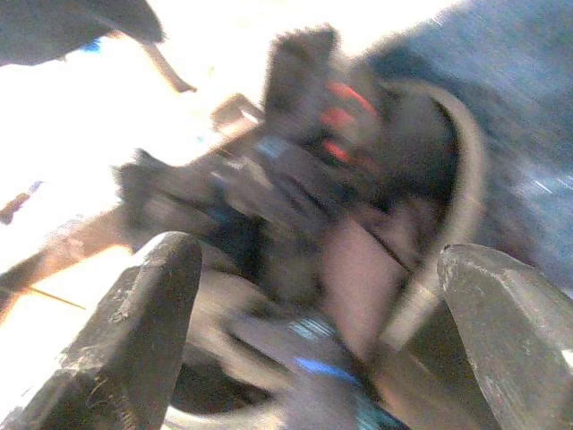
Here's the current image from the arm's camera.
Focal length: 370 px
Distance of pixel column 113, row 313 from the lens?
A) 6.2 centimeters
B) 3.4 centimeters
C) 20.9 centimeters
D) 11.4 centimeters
A
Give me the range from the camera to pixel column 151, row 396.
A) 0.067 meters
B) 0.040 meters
A
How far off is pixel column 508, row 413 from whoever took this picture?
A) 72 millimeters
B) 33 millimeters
A
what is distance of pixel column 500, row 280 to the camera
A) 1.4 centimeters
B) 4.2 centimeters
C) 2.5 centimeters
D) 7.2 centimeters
D
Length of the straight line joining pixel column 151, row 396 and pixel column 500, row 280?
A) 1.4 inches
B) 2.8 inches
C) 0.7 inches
B
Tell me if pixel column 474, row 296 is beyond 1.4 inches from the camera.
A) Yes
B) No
A
